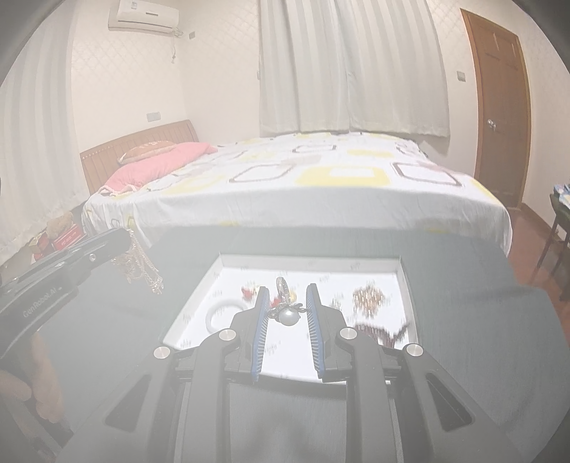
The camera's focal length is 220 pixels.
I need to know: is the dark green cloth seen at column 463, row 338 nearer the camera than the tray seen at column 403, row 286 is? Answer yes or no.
Yes
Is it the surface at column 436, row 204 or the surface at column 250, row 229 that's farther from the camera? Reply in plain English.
Looking at the surface at column 436, row 204 and the surface at column 250, row 229, the one further back is the surface at column 250, row 229.
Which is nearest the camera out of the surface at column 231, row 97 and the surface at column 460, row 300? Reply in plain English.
Looking at the surface at column 231, row 97 and the surface at column 460, row 300, the camera sits closer to the surface at column 460, row 300.
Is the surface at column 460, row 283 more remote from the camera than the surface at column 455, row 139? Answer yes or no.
No
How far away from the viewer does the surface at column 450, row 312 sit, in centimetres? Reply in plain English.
From where the picture was taken, the surface at column 450, row 312 is about 25 cm away.
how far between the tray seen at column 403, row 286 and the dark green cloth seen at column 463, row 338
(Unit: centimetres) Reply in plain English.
The distance separating the tray seen at column 403, row 286 and the dark green cloth seen at column 463, row 338 is roughly 13 cm.
